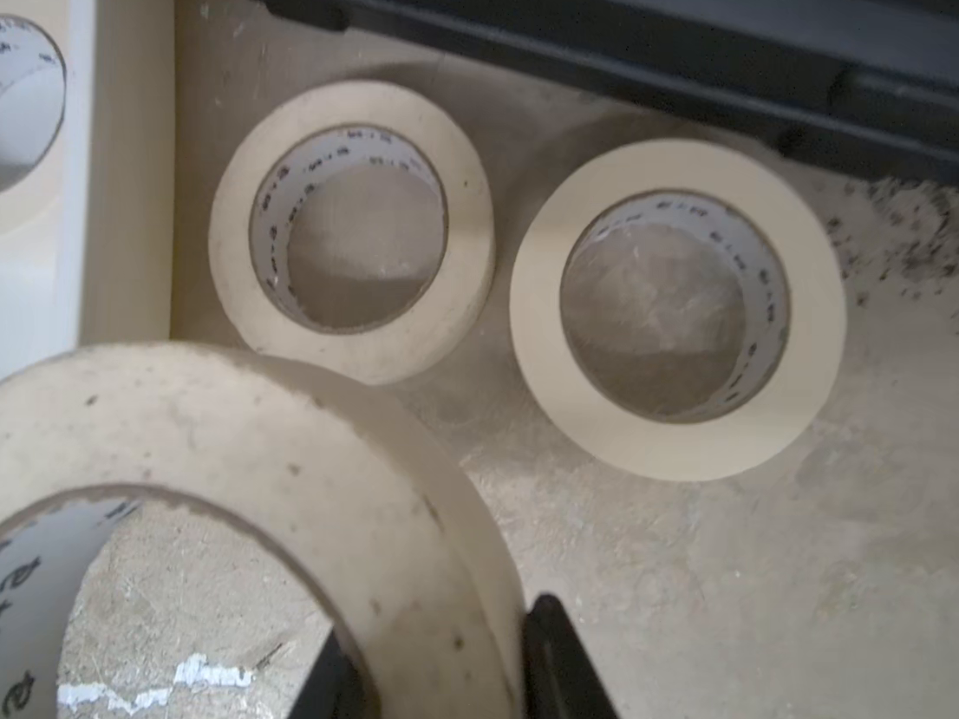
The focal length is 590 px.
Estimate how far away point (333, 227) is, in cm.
26.8
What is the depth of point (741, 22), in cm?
18.9
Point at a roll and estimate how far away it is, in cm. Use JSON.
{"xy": [338, 128], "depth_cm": 23.8}
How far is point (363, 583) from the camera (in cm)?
7.6
